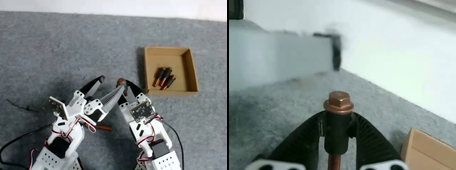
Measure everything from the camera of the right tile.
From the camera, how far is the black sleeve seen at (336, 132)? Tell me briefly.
About 10.8 cm from the camera.
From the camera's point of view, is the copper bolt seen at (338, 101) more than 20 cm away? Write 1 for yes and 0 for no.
0
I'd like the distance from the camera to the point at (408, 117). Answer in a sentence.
It's roughly 39.3 cm from the lens.
